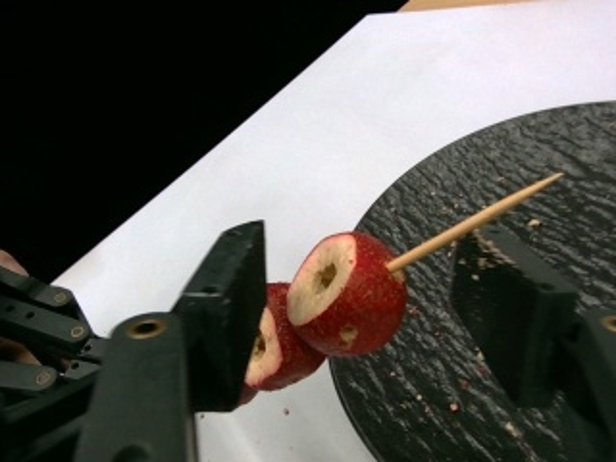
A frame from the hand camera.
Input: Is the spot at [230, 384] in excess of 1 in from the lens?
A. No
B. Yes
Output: B.
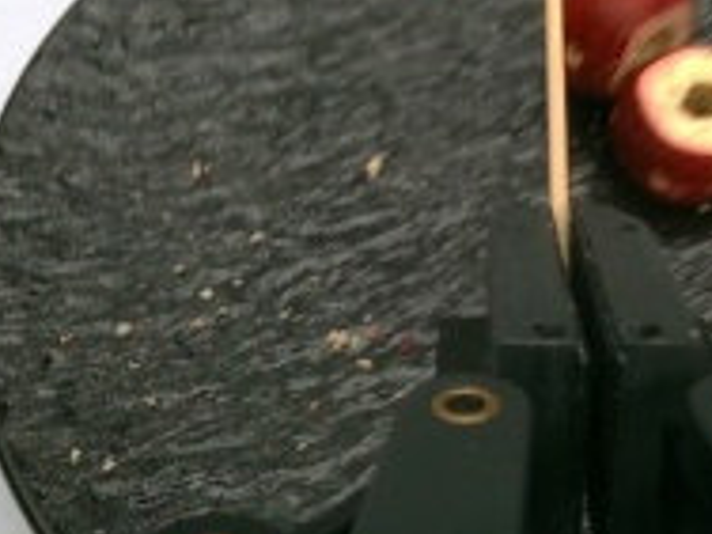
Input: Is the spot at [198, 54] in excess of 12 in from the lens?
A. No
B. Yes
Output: A.
